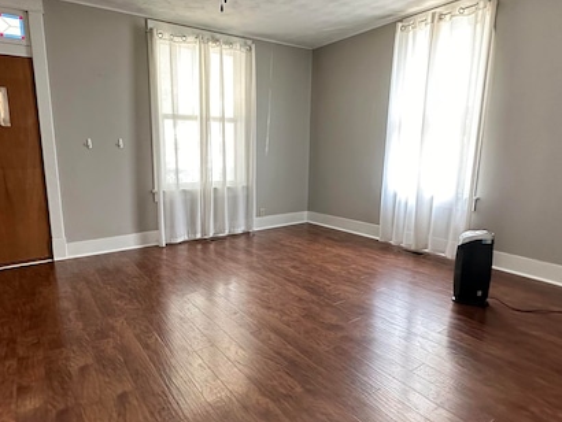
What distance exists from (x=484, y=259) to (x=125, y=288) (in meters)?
3.06

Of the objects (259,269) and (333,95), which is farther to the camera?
(333,95)

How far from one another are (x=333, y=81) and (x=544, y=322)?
400 centimetres

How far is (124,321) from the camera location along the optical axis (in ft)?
8.02

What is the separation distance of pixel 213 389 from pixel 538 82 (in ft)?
12.4

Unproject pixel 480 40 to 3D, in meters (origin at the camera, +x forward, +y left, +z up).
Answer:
(3.60, -1.98, 1.71)

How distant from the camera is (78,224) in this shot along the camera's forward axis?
381 centimetres

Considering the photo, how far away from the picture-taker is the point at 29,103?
3362 millimetres

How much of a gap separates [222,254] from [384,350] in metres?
2.36

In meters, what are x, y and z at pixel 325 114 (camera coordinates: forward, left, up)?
(5.47, -0.67, 1.52)

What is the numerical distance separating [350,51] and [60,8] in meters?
3.64

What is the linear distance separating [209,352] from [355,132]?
12.8 ft

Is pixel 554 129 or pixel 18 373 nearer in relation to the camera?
pixel 18 373

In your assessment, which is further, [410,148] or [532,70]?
[410,148]

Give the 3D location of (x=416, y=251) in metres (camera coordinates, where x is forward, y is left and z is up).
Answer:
(4.34, -1.63, -0.50)

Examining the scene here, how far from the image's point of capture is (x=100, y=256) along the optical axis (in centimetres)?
386

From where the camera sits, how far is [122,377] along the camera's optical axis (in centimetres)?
185

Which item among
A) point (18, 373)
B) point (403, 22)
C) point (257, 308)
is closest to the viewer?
point (18, 373)

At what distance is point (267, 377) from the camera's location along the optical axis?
1909 mm

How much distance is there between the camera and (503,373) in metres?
2.04

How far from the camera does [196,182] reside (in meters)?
4.56

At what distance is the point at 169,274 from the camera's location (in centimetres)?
339

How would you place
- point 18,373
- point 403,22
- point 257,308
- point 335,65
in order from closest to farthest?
point 18,373
point 257,308
point 403,22
point 335,65
